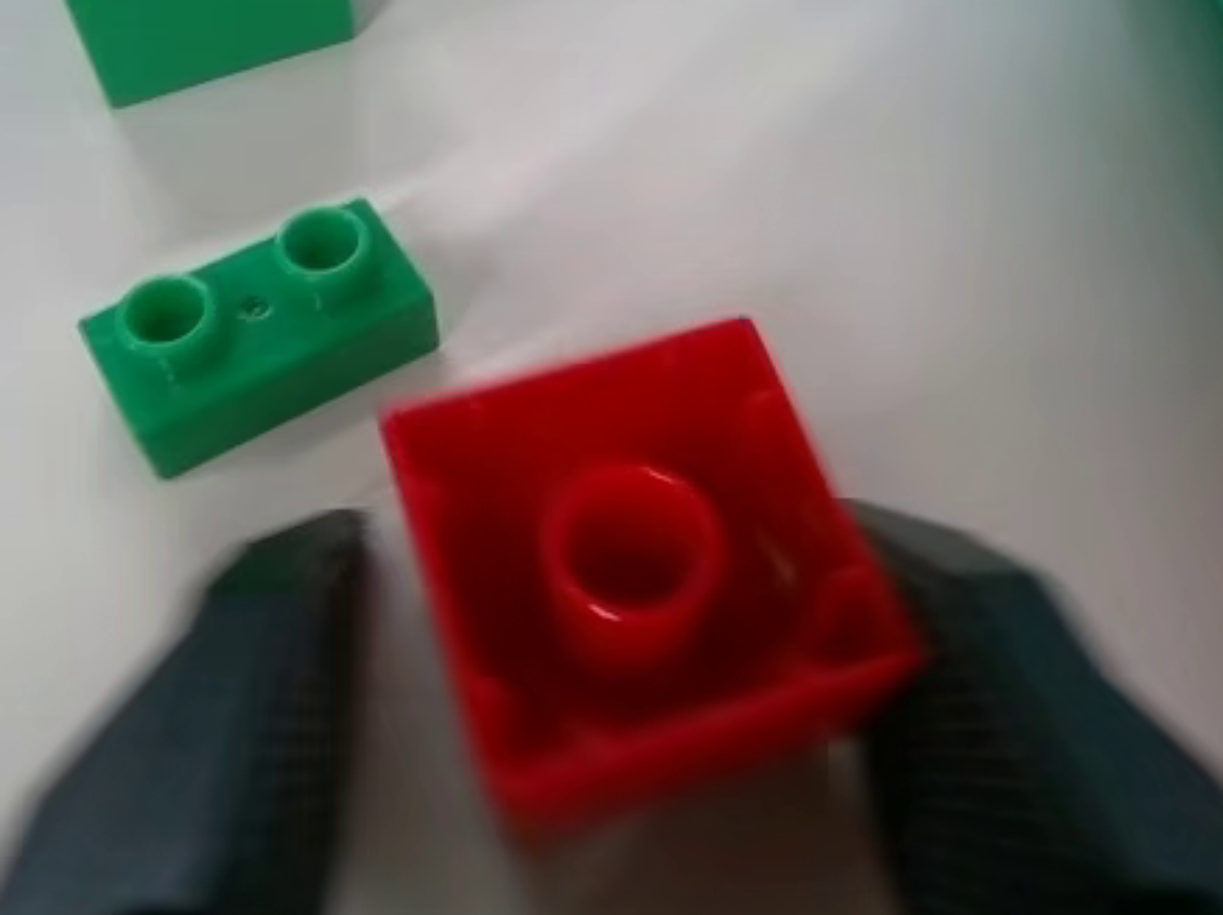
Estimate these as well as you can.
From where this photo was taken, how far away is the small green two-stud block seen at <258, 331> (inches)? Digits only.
4.2
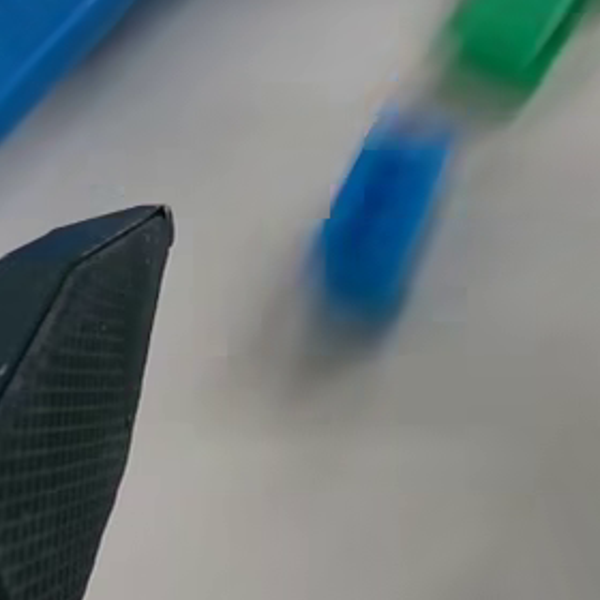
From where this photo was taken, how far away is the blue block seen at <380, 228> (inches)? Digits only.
6.0
